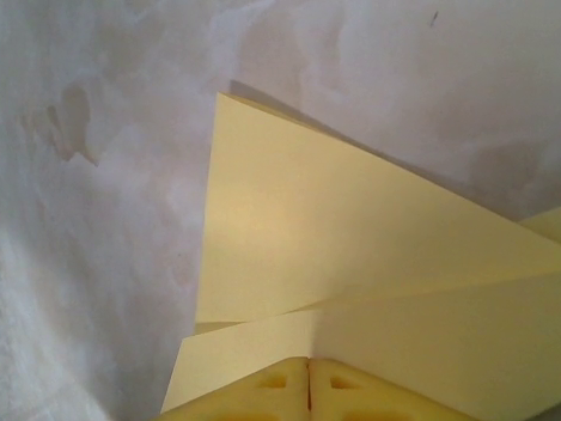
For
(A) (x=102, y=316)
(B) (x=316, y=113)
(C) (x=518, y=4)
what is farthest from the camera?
(A) (x=102, y=316)

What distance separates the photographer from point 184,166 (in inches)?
4.69

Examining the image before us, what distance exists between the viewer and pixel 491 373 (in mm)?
67

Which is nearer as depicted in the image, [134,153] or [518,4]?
[518,4]

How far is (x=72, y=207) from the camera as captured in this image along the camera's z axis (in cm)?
18.1

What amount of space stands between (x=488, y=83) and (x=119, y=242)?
126mm

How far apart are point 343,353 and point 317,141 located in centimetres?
3.9

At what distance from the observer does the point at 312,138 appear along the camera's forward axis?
8.5 cm

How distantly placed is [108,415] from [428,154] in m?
0.173

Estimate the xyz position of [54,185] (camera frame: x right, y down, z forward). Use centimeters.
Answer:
(-9.0, -1.0, 19.2)

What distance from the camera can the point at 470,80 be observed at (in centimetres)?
6.3

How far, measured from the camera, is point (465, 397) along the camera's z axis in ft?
0.231

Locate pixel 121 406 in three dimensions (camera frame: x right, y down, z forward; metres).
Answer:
(-0.058, 0.072, 0.176)

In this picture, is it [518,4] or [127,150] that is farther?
[127,150]

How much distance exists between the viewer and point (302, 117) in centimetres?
8.7

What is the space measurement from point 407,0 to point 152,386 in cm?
13.7

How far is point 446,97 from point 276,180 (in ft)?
0.126

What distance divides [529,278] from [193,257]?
83mm

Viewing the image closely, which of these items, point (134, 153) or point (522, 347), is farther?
point (134, 153)

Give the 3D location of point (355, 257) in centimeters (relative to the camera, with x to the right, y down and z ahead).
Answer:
(1.3, 0.8, 8.2)

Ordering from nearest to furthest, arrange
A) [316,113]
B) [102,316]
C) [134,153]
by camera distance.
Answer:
1. [316,113]
2. [134,153]
3. [102,316]

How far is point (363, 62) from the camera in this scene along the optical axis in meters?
0.075

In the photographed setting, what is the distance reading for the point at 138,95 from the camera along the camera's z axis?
131 millimetres
